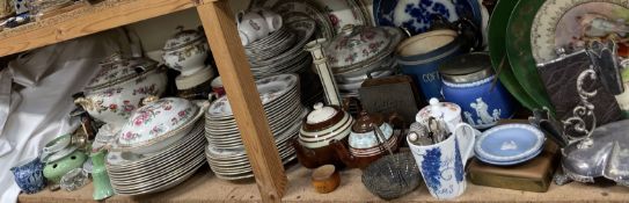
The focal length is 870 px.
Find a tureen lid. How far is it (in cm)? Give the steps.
Location: (156, 121)
Edges: (118, 138), (194, 103)
Apparent span = sqrt((194 - 118)**2 + (138 - 103)**2) = 84 px
Real span ~ 20.2 cm
Depth = focal length * real span / apparent span = 870 * 20.2 / 84 = 209.2 cm
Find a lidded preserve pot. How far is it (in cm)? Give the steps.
Location: (476, 89)
Edges: (452, 59), (498, 120)
Apparent span = sqrt((498 - 452)**2 + (120 - 59)**2) = 76 px
Real span ~ 16.9 cm
Depth = focal length * real span / apparent span = 870 * 16.9 / 76 = 193.5 cm
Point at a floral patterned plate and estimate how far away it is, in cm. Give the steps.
Location: (264, 92)
Edges: (207, 114), (298, 78)
Apparent span = sqrt((298 - 207)**2 + (114 - 78)**2) = 98 px
Real span ~ 24.0 cm
Depth = focal length * real span / apparent span = 870 * 24.0 / 98 = 213.1 cm
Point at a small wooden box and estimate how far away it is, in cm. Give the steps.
Location: (518, 173)
Edges: (469, 179), (556, 166)
Apparent span = sqrt((556 - 469)**2 + (179 - 166)**2) = 88 px
Real span ~ 17.9 cm
Depth = focal length * real span / apparent span = 870 * 17.9 / 88 = 177.0 cm
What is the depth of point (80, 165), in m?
2.412
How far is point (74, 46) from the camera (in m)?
2.664
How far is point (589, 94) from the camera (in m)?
1.749
